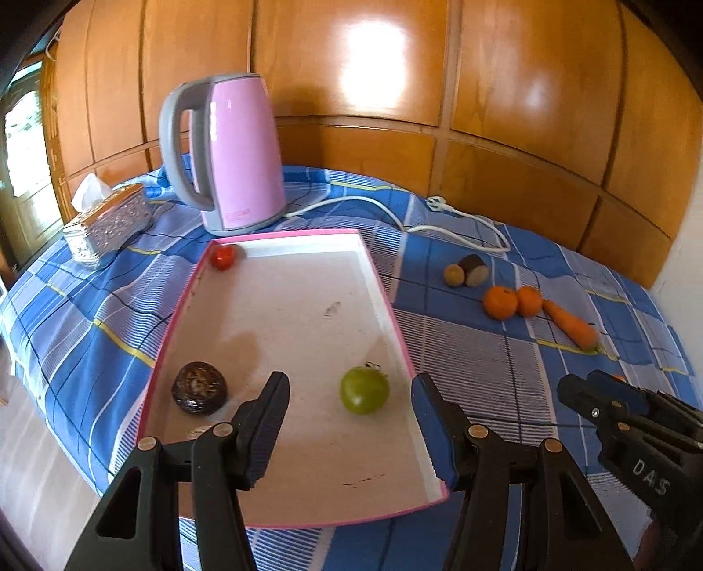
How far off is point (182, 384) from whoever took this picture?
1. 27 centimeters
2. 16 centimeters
2
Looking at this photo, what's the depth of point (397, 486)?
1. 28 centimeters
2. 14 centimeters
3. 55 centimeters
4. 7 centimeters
2
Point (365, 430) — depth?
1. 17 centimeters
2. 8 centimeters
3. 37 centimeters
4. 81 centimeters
1
